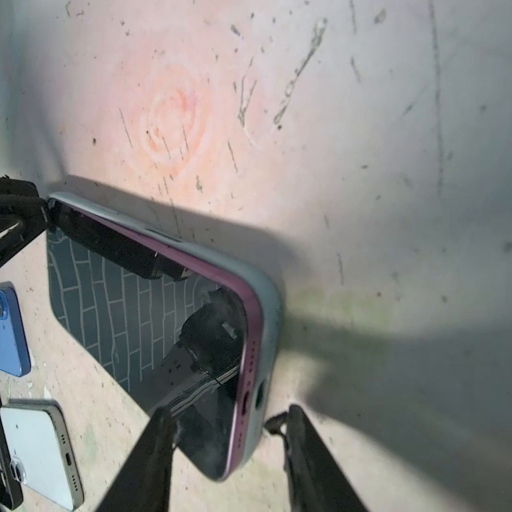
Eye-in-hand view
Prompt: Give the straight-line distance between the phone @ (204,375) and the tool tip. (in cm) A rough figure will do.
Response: around 2 centimeters

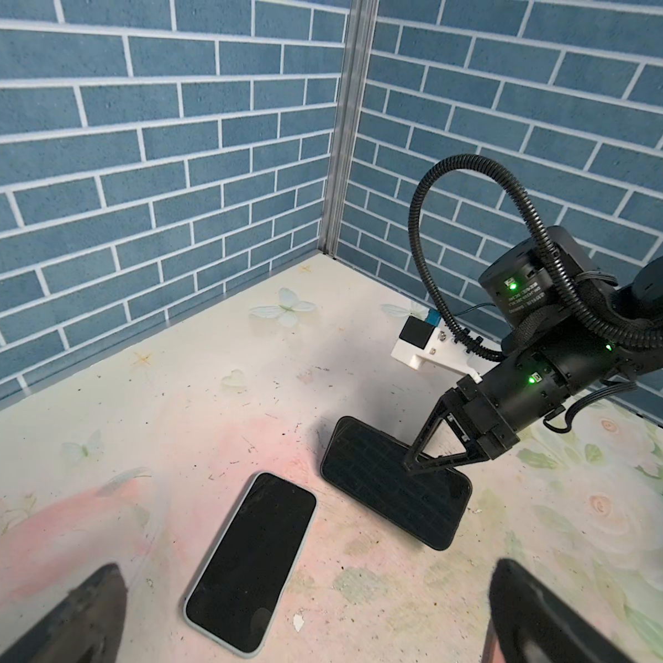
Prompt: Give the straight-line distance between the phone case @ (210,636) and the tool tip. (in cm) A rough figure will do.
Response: around 28 centimeters

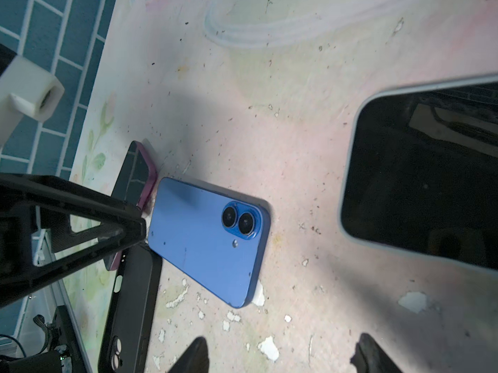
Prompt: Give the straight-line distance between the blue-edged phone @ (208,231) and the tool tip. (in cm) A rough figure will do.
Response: around 12 centimeters

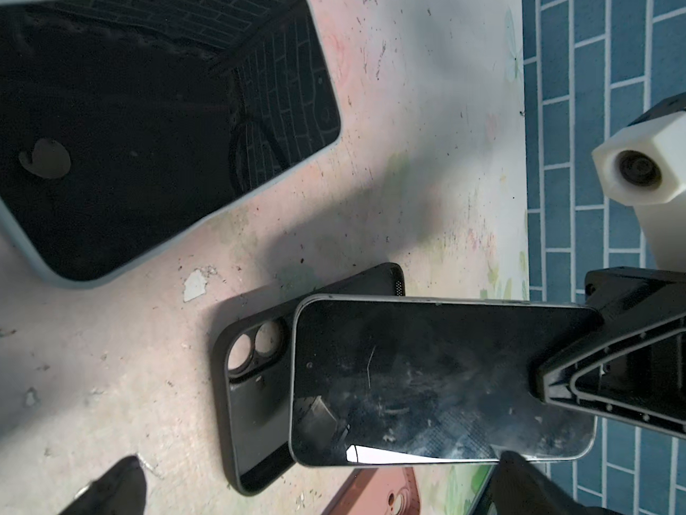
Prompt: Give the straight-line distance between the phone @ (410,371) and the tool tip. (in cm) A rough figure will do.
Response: around 7 centimeters

